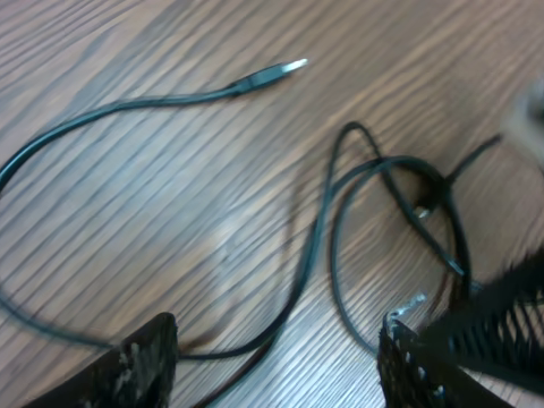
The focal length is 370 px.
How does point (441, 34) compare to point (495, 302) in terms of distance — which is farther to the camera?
point (441, 34)

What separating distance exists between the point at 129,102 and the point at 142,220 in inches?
2.60

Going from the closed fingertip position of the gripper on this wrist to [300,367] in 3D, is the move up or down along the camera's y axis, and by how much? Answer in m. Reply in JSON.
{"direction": "down", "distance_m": 0.062}

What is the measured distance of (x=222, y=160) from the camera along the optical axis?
21.7cm

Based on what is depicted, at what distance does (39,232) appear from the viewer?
18.8 centimetres

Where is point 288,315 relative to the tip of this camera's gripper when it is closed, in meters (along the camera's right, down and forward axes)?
(0.008, 0.032, 0.121)

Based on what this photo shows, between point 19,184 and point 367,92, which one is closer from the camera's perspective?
point 19,184

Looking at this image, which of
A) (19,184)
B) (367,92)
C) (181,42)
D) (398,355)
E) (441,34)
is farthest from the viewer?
(441,34)

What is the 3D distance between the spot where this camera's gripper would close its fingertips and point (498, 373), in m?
0.113

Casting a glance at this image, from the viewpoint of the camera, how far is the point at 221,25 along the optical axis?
22.6cm

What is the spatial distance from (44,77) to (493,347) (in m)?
0.253

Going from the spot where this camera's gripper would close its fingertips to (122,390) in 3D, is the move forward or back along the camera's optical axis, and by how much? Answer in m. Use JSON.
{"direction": "back", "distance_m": 0.030}

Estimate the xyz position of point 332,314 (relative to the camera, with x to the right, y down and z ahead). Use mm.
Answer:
(37, 68, 225)

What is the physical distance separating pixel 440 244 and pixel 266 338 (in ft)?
0.443

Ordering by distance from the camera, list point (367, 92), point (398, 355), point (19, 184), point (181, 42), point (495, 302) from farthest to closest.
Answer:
point (367, 92) → point (181, 42) → point (19, 184) → point (495, 302) → point (398, 355)

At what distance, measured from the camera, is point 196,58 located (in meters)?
0.220

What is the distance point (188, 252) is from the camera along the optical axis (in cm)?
20.6

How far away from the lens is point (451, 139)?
0.263 metres

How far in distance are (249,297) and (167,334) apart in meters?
0.127

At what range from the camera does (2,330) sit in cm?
17.9

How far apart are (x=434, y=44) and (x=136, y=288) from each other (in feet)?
0.860

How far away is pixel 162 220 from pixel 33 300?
73 mm

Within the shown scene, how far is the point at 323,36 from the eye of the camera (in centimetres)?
24.4

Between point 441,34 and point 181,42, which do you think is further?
point 441,34

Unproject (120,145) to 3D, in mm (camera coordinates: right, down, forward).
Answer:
(-82, -32, 203)

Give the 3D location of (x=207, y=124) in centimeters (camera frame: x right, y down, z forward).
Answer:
(-3.7, -4.7, 21.7)

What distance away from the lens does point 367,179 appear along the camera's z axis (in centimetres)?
24.1
